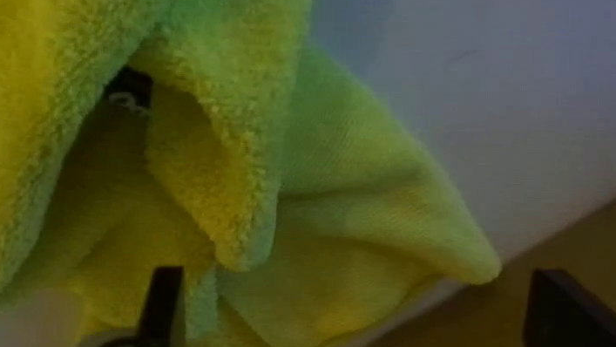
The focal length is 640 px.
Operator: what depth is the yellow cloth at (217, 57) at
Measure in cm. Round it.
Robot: approx. 18 centimeters
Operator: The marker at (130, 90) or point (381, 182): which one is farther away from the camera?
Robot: point (381, 182)
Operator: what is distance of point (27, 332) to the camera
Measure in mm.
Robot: approx. 293 millimeters
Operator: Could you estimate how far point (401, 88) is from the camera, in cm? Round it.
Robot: approx. 26 centimeters
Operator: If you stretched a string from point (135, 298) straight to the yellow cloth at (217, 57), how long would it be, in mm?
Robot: approx. 115 millimeters
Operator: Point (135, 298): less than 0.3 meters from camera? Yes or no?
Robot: yes
